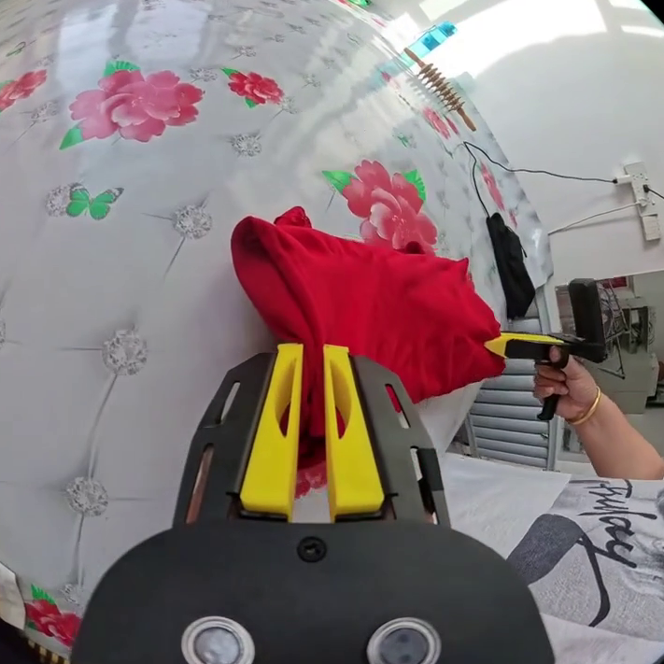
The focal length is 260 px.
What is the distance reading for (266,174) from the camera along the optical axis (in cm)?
23.6

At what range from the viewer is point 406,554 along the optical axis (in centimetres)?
4.3

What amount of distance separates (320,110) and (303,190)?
6.68 inches

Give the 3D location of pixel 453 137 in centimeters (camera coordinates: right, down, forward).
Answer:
(36.5, -58.0, 61.2)

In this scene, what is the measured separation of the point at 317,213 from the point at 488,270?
47.2 cm

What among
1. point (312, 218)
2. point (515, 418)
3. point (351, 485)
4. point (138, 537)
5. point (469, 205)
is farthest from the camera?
point (515, 418)

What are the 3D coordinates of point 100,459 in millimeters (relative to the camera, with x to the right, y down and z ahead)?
(-164, 88, 126)

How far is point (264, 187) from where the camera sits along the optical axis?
234 mm

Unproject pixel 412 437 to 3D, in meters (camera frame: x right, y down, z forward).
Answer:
(0.026, 0.034, 0.078)

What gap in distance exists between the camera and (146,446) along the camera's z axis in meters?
0.15

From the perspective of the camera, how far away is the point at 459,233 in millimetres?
476

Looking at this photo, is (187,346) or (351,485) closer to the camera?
(351,485)

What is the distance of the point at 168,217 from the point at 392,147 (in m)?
0.39

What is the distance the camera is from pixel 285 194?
0.25m

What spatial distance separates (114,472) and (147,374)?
3.12 inches

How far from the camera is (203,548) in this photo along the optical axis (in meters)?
0.04

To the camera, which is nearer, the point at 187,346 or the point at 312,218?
the point at 187,346

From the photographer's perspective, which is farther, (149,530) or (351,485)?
(149,530)

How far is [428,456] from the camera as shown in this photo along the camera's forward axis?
7.3cm

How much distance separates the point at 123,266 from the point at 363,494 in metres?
0.21

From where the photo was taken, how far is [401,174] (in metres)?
0.38

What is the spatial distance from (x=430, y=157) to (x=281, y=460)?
0.61m

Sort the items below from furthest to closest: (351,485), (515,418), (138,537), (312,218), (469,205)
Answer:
(515,418) → (469,205) → (312,218) → (138,537) → (351,485)
